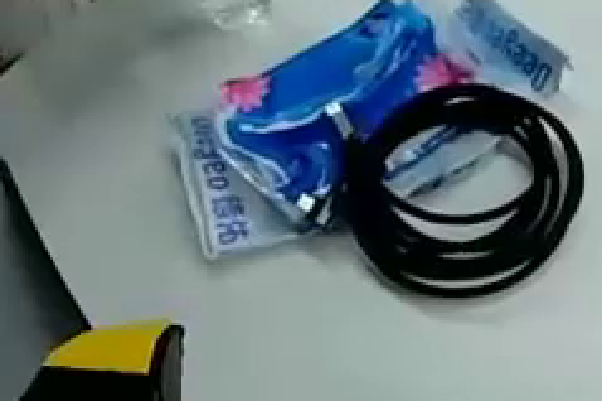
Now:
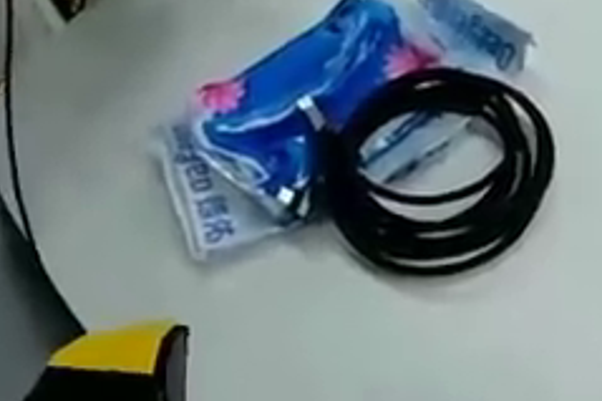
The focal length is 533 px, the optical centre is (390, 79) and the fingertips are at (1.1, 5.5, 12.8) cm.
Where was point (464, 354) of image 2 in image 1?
[478, 378]
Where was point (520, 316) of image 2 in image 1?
[539, 342]
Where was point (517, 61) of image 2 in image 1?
[552, 83]
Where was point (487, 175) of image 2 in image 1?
[514, 199]
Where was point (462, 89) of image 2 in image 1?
[494, 107]
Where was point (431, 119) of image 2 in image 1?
[461, 136]
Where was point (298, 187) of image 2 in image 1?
[319, 195]
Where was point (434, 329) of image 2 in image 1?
[449, 350]
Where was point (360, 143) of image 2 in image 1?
[386, 154]
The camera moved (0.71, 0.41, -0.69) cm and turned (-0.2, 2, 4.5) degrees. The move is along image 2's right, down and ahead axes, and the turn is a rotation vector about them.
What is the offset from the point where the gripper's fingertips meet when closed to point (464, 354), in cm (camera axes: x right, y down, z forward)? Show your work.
Same point in image 1: (478, 378)
Lens distortion: too large to triangulate
Depth: about 19.1 cm
Right of the camera: about 3.0 cm
Down from the camera: about 11.0 cm
From the fingertips = (right, down, depth) - fingertips = (3.0, 11.0, 19.1) - (1.1, 5.5, 12.8) = (1.9, 5.5, 6.3) cm
If I closed now, would that point be between the fingertips? no
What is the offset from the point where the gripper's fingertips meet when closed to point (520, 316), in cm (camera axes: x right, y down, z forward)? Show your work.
Same point in image 1: (539, 342)
Lens distortion: too large to triangulate
Depth: about 19.7 cm
Right of the camera: about 5.3 cm
Down from the camera: about 9.6 cm
From the fingertips = (right, down, depth) - fingertips = (5.3, 9.6, 19.7) - (1.1, 5.5, 12.8) = (4.2, 4.1, 6.9) cm
If I closed now, would that point be between the fingertips? no
